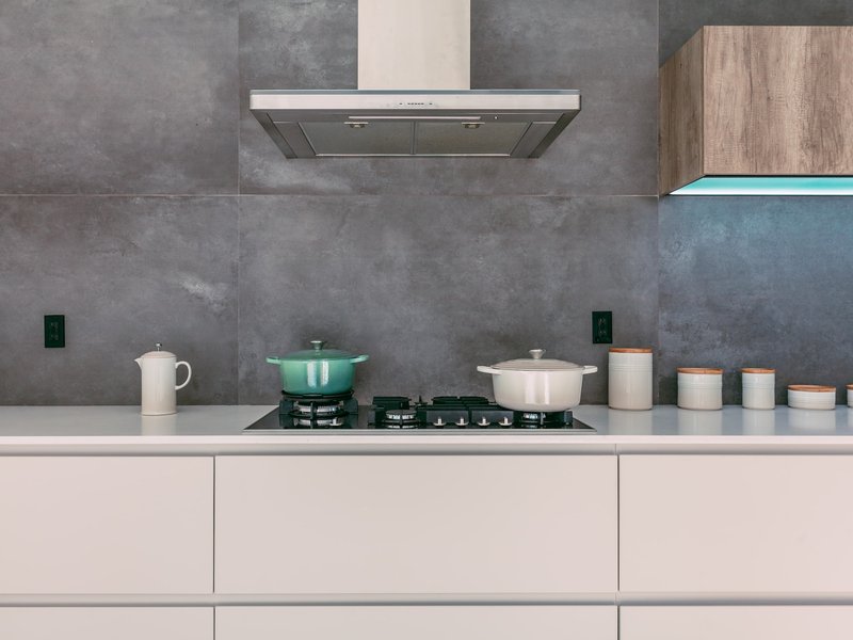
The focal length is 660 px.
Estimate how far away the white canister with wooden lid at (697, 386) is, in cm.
213.3
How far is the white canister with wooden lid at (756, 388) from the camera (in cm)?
216.6
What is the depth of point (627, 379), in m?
2.139
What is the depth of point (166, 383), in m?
2.006
